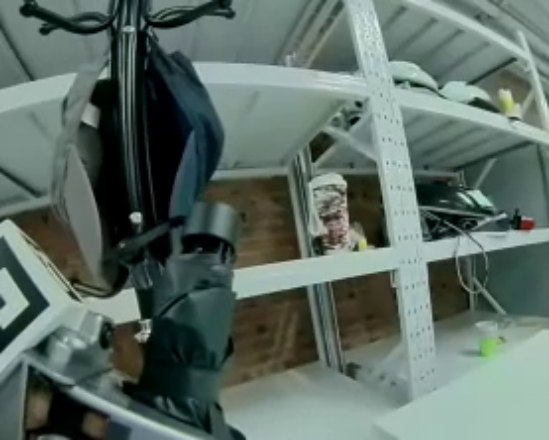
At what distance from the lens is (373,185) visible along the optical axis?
144.0cm

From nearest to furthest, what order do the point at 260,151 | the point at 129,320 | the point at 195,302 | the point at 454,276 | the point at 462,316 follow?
1. the point at 195,302
2. the point at 129,320
3. the point at 260,151
4. the point at 462,316
5. the point at 454,276

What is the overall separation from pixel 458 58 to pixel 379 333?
1363 millimetres

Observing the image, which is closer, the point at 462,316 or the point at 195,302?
the point at 195,302

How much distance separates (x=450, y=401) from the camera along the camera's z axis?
1.202 ft

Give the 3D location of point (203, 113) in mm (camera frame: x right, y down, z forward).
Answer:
(-83, -124, 361)

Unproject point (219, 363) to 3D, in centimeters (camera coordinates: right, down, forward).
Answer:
(-3.5, 8.2, 16.3)

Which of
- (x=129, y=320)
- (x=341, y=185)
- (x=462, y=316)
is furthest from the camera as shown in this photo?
(x=462, y=316)

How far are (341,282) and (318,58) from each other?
974mm

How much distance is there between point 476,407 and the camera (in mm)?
325

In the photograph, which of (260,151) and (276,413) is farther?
(260,151)

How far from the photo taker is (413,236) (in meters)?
0.684

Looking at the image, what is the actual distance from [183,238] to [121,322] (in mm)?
366

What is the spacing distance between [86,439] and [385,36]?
1.380m

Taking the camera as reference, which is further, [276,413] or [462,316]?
[462,316]

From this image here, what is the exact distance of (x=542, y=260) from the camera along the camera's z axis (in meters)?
1.132

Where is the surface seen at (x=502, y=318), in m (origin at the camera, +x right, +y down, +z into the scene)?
(1.114, 0.426, 1.145)

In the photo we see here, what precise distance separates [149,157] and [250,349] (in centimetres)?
99.2

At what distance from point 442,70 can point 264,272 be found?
1372mm

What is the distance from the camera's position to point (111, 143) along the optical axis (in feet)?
1.161

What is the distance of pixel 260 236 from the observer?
127.4 cm

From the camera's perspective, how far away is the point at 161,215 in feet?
1.140

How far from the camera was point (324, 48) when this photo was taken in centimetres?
118.3
